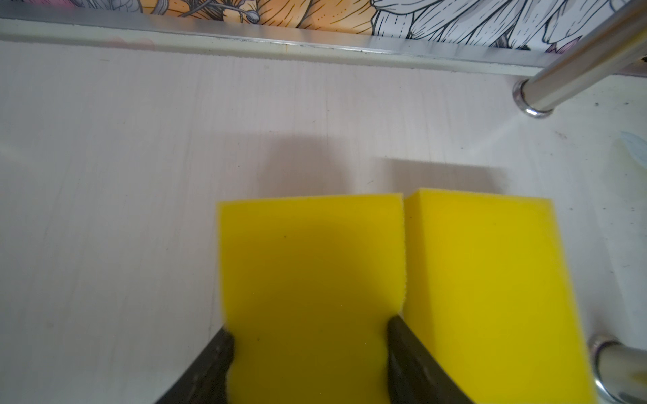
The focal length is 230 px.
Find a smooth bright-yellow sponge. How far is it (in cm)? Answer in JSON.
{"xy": [313, 272], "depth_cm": 7.8}
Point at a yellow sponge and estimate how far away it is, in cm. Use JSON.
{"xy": [490, 312], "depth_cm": 10.1}
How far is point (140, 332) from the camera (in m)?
0.109
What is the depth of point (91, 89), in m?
0.142
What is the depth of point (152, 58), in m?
0.152
